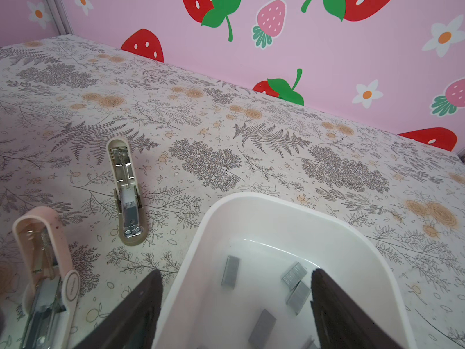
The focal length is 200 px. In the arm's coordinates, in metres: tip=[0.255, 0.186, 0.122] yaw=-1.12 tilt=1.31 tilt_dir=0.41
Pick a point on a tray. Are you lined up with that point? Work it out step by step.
Tray: pixel (263, 201)
Spot straight below the gripper: (217, 334)
Offset right in the image ≈ 0.036 m
Offset up in the image ≈ 0.087 m
Image right, in the arm's axes = (cos(yaw), sin(yaw)) = (cos(-1.12), sin(-1.12)) = (0.436, -0.900)
Image up, in the arm's axes = (-sin(yaw), cos(yaw)) = (0.900, 0.436)
Move = offset right × image right + offset up × image up = 0.036 × (0.436, -0.900) + 0.087 × (0.900, 0.436) = (0.094, 0.006) m
Target = tip + move = (0.255, 0.186) + (0.094, 0.006) = (0.349, 0.192) m
Distance to move = √(0.094² + 0.006²) = 0.094 m
Lined up (within 0.02 m)? 0.094 ≥ 0.02, so no
